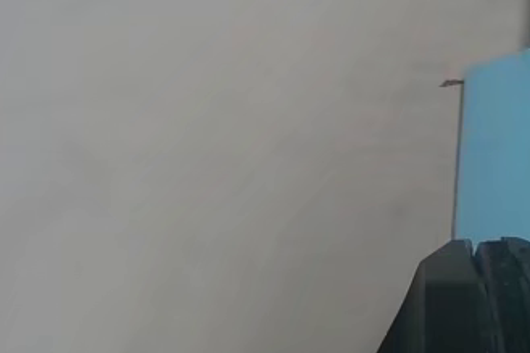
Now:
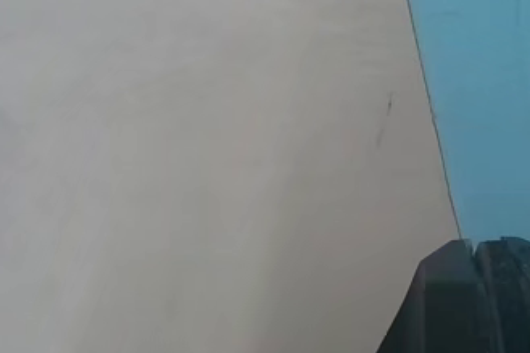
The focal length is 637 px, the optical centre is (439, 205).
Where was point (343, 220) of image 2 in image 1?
[376, 321]
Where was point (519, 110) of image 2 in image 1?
out of view
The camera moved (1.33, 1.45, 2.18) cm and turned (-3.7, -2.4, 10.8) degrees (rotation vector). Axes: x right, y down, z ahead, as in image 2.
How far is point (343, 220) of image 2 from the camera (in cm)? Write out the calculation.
Match in image 1: (376, 321)
Lens distortion: small
Without the rotation = (376, 321) rotated by (3.7, 2.4, -10.8) degrees = (422, 286)
Disparity in x = 422 - 343 = 79 px
Pixels from centre = 422 - 439 = -17 px
Depth = (focal length · move right - pixels from centre · move ahead) / disparity = (637 · 1.33 - (-17) · 2.18) / 79 = (847.21 - (-37.06)) / 79 = 884.27 / 79 = 11.2 cm
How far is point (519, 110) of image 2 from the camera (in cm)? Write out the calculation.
Match in image 1: out of view, so can't triangulate
Estimated depth ≈ 10.9 cm
